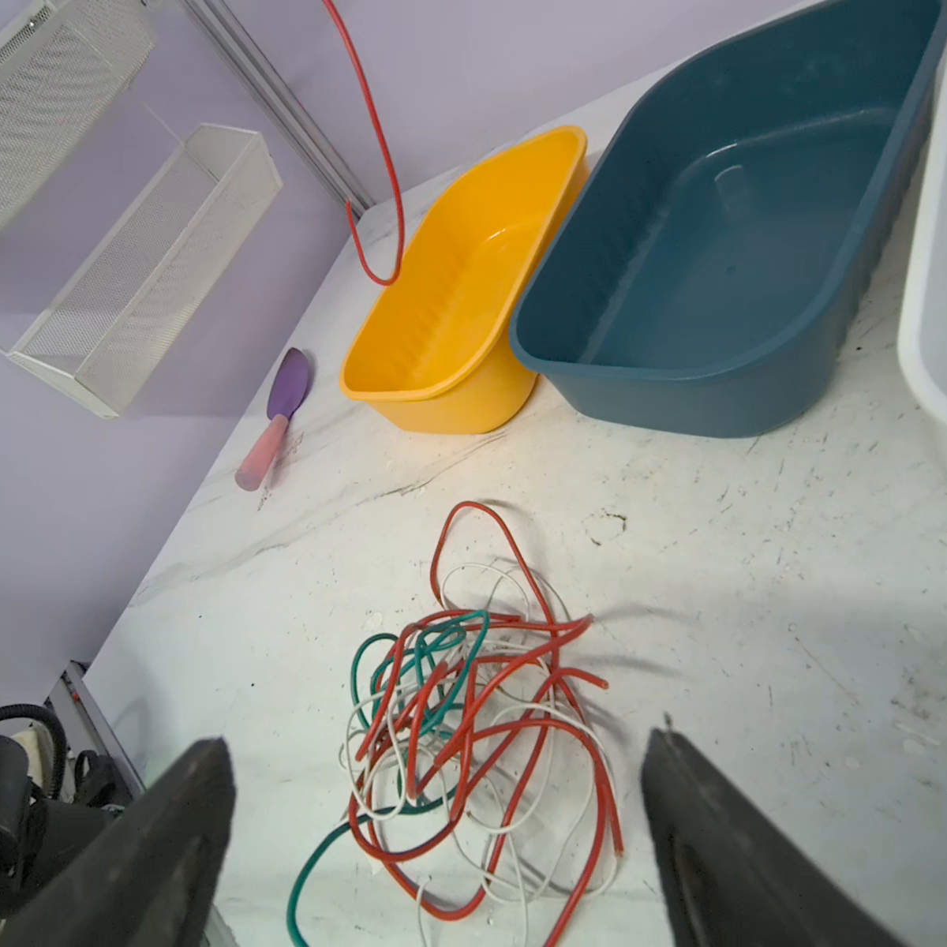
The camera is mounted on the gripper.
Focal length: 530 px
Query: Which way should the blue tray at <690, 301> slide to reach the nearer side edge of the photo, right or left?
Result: right
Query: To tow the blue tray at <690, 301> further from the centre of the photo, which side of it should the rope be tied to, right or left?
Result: right
